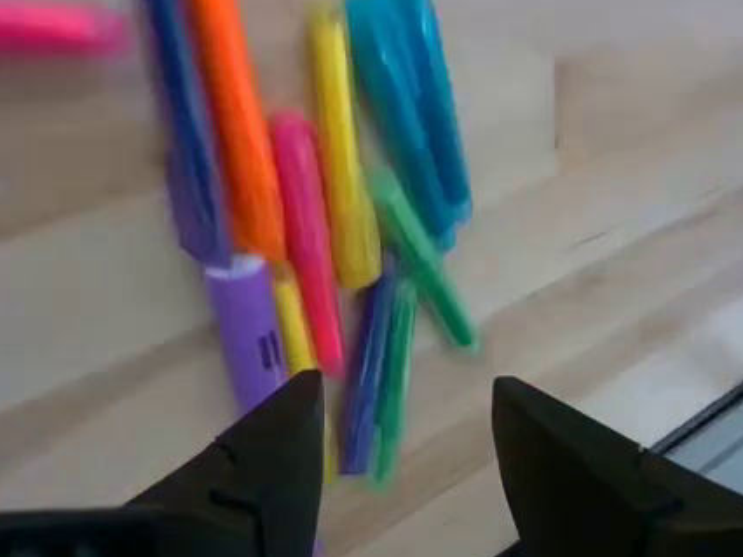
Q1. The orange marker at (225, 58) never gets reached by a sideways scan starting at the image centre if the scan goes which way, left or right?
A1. right

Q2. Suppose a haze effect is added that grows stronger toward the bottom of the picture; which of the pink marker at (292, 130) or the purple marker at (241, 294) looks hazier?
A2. the purple marker

